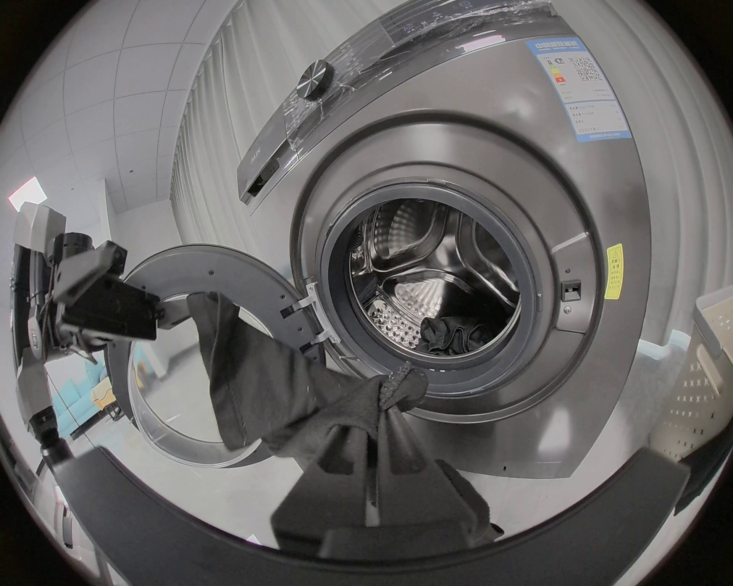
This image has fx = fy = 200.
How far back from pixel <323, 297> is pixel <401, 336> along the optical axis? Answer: About 0.212 metres.
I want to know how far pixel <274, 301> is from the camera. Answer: It's 0.326 metres away.
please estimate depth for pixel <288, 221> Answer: I'd estimate 0.315 metres.
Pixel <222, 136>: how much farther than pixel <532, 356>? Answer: By about 0.764 metres.
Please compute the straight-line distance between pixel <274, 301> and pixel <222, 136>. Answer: They're about 1.523 metres apart.
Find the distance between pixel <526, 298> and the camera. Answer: I'd say 0.173 metres.
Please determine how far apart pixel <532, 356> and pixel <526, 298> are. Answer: It comes to 0.083 metres.
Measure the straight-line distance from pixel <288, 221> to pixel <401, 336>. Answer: That's roughly 0.423 metres.
